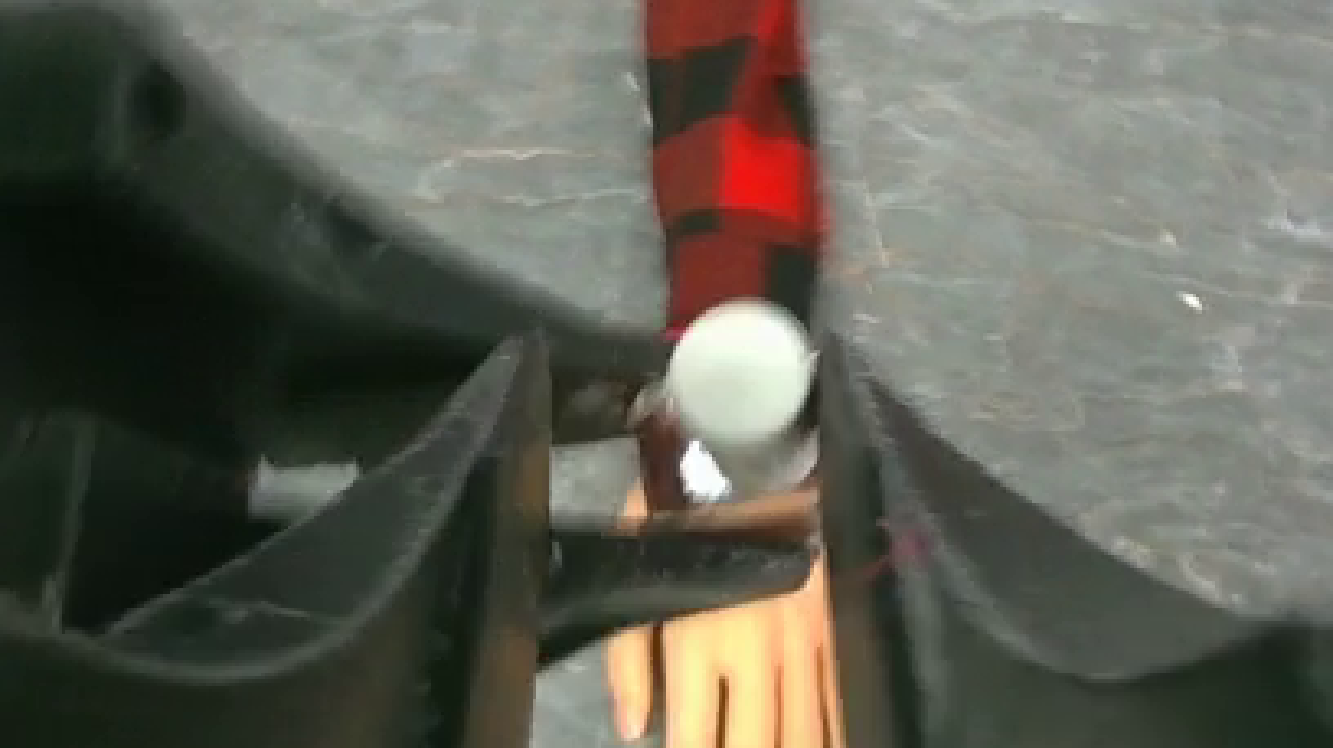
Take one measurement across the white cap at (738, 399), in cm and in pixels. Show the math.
Actual size ≈ 1.7 cm
Edge pixels: (738, 302), (738, 452)
Apparent size = 452 - 302 = 150 px
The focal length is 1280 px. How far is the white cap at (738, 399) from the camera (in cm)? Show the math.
Distance = focal length × actual size / apparent size = 1280 × 1.7 / 150 = 14.5 cm
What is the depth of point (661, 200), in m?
0.505
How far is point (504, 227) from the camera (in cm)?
53.8
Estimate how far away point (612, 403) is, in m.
0.184
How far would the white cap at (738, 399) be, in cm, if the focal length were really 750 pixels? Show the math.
Distance = focal length × actual size / apparent size = 750 × 1.7 / 150 = 8.5 cm
